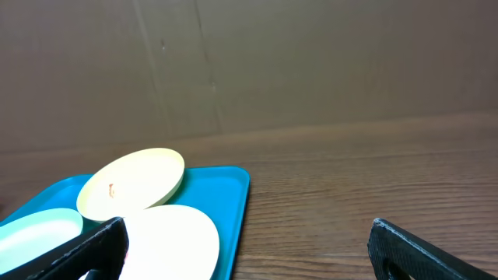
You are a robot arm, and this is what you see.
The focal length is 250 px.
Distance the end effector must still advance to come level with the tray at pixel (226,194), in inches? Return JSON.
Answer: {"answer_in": 10.6}
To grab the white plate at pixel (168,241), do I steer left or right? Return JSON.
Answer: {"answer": "left"}
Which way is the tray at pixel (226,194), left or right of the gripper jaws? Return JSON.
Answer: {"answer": "left"}
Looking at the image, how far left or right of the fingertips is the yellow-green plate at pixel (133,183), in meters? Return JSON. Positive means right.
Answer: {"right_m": -0.214}
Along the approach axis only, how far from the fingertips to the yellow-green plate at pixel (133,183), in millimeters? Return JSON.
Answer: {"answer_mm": 321}
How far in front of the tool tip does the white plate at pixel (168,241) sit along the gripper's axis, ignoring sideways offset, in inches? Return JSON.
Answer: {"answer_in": 7.0}
